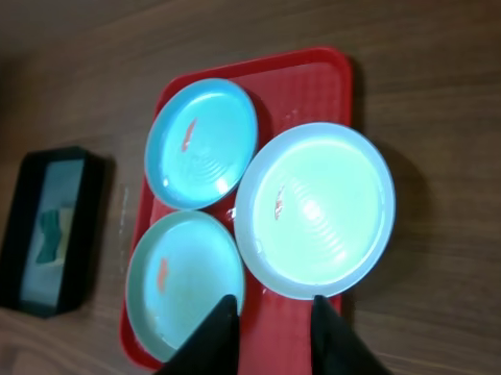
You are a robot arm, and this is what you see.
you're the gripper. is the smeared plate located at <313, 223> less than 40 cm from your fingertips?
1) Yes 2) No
1)
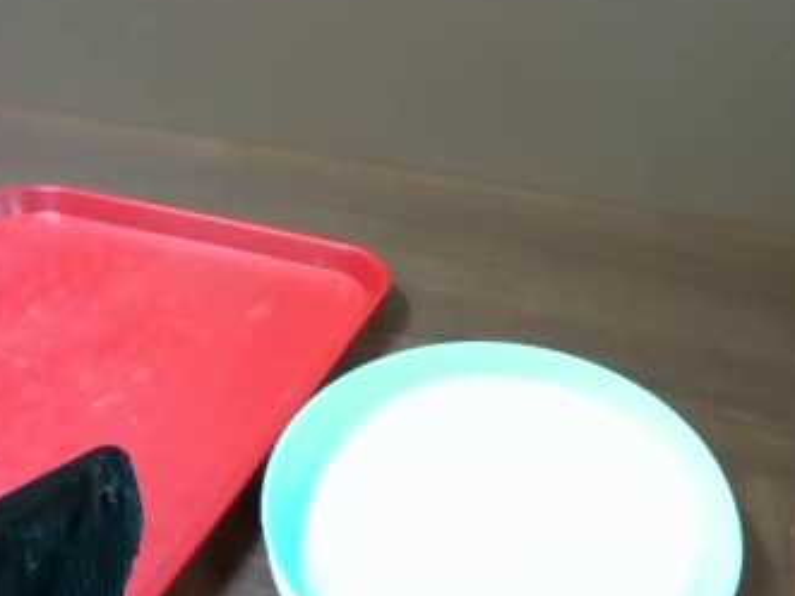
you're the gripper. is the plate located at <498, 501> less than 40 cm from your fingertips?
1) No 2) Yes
2)
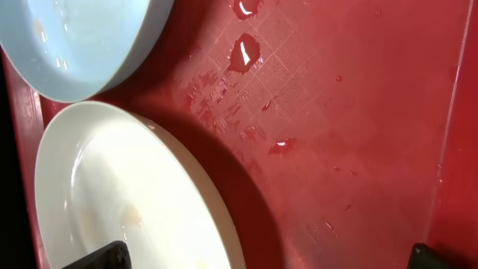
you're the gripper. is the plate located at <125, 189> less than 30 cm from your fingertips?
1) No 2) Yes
2)
